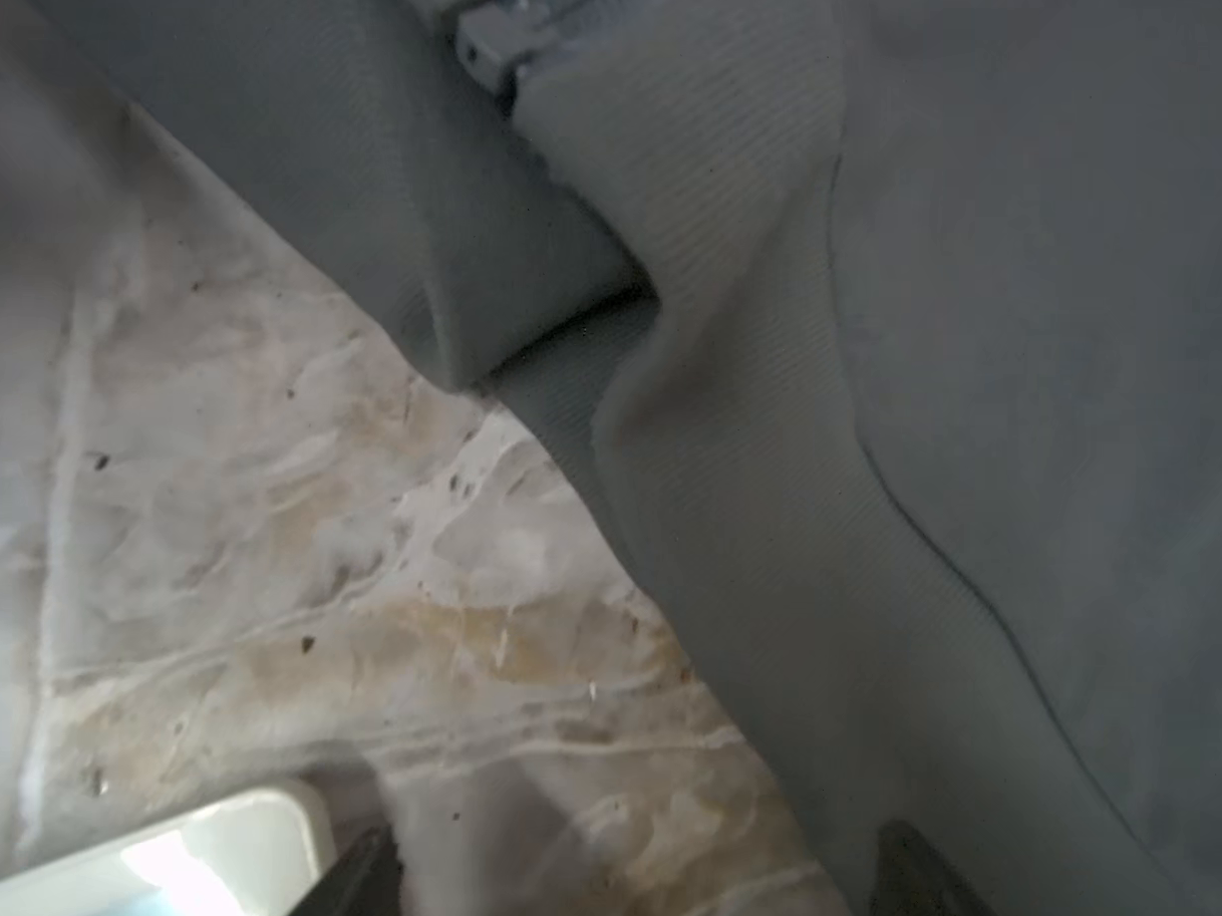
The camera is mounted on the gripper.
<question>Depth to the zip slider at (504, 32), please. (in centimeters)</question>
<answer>7.6 cm</answer>
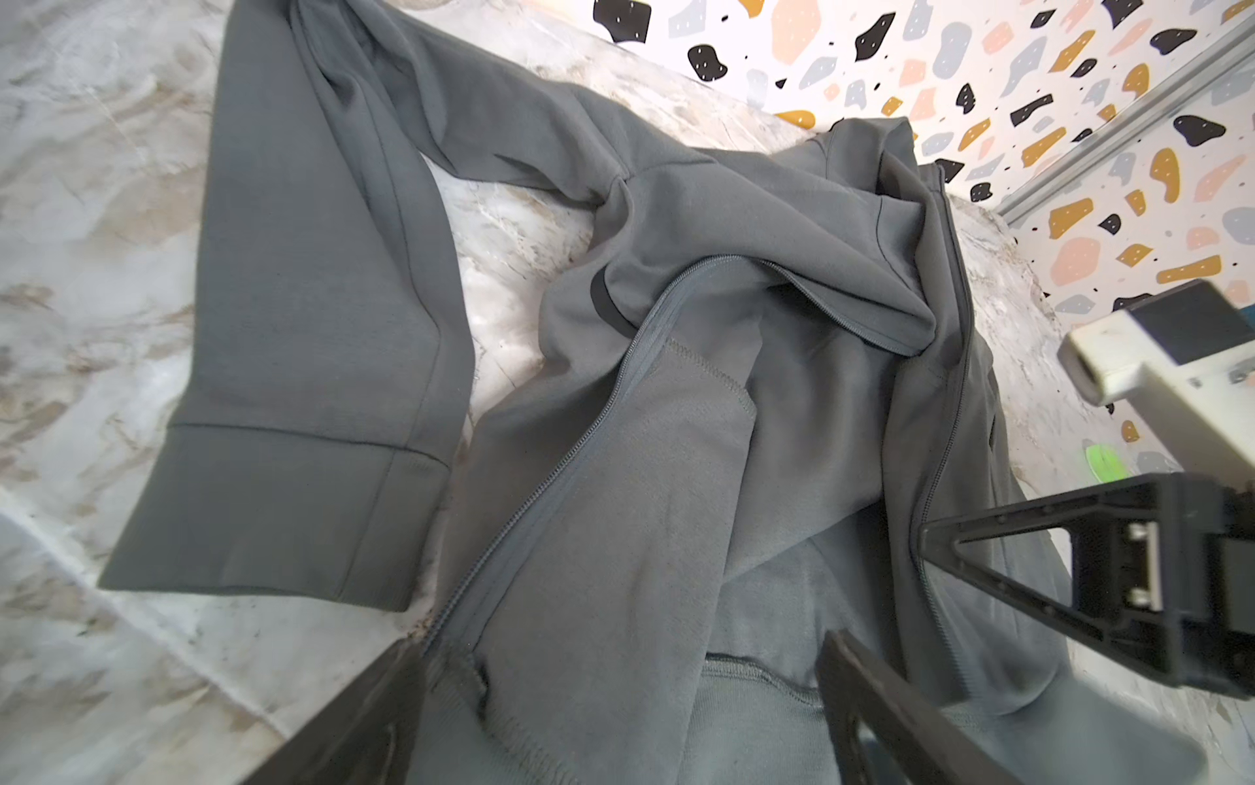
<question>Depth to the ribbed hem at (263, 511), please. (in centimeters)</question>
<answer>15.5 cm</answer>
